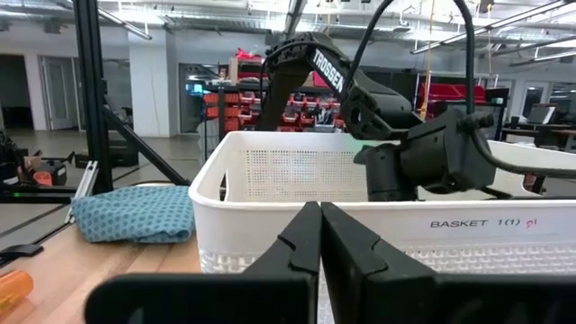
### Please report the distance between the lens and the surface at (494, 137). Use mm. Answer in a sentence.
In camera coordinates, the surface at (494, 137) has a depth of 2356 millimeters.

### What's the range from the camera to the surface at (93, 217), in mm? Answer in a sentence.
The surface at (93, 217) lies at roughly 525 millimeters from the camera.

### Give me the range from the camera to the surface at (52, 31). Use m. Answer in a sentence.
In this image, the depth of the surface at (52, 31) is roughly 4.815 meters.

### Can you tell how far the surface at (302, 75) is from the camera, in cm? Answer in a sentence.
From the viewpoint of this photo, the surface at (302, 75) is 53.4 centimeters away.

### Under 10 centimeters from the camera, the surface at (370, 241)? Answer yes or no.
yes

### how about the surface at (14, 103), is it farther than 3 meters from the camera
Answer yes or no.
yes

